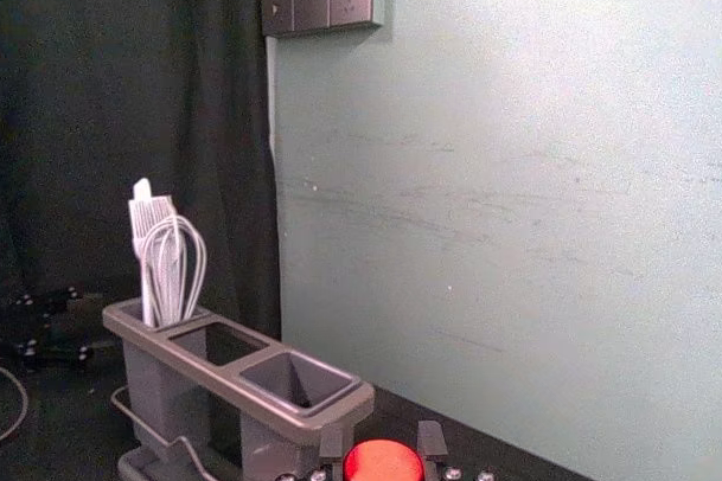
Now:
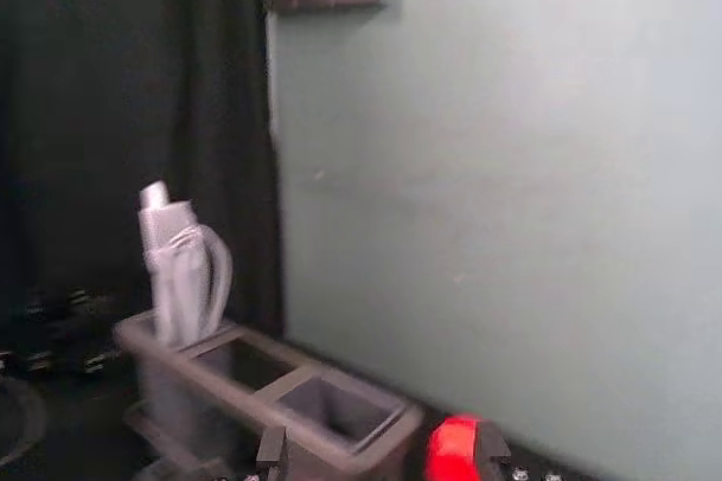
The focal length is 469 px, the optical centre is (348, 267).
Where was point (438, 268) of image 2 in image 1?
[427, 279]
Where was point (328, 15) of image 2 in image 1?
[324, 38]
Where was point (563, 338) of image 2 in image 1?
[548, 348]
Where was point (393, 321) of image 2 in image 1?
[384, 333]
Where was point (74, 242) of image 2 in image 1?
[75, 249]
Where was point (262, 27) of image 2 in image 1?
[262, 51]
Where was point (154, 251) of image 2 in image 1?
[138, 240]
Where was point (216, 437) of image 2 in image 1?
[192, 422]
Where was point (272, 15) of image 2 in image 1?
[271, 39]
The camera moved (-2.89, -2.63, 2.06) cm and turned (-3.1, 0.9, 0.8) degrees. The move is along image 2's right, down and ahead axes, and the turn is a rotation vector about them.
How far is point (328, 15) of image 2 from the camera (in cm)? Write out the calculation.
Same point in image 1: (324, 38)
Lens distortion: small
Corrected for the turn = (324, 38) rotated by (3.1, -0.9, -0.8) degrees = (312, 6)
Disparity in x = 312 − 328 = -16 px
Pixels from centre = 312 − 348 = -36 px
Depth = (focal length × move right − pixels from centre × move ahead) ÷ disparity = (469 × (-2.89) − (-36) × 2.06) ÷ (-16) = (-1355.41 − (-74.16)) ÷ (-16) = -1281.25 ÷ (-16) = 80.1 cm
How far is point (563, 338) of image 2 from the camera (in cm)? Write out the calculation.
Same point in image 1: (548, 348)
Lens distortion: small
Corrected for the turn = (548, 348) rotated by (3.1, -0.9, -0.8) degrees = (539, 319)
Disparity in x = 539 − 563 = -24 px
Pixels from centre = 539 − 348 = 191 px
Depth = (focal length × move right − pixels from centre × move ahead) ÷ disparity = (469 × (-2.89) − 191 × 2.06) ÷ (-24) = (-1355.41 − 393.46) ÷ (-24) = -1748.87 ÷ (-24) = 72.9 cm
